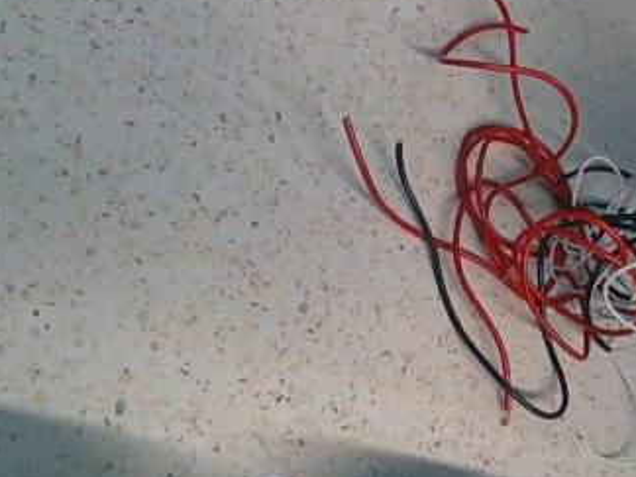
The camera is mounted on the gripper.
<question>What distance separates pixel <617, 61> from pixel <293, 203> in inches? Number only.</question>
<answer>11</answer>
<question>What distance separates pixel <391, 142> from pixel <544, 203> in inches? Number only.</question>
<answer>4</answer>
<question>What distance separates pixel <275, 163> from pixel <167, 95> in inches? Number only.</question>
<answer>2</answer>
